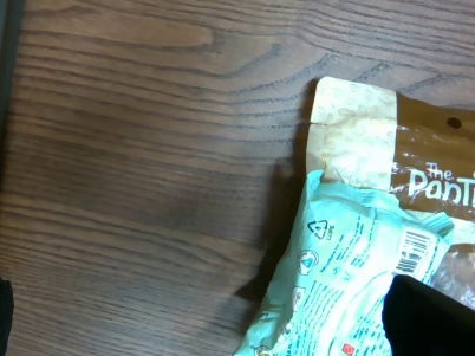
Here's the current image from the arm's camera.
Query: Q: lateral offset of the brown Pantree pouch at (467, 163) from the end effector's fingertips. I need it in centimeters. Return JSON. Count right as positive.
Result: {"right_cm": 14.4}
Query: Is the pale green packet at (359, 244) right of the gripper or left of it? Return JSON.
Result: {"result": "right"}
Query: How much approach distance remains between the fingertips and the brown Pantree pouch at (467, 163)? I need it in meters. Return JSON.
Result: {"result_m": 0.104}
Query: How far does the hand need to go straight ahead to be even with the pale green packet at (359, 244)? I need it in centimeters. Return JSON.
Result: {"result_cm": 7.4}
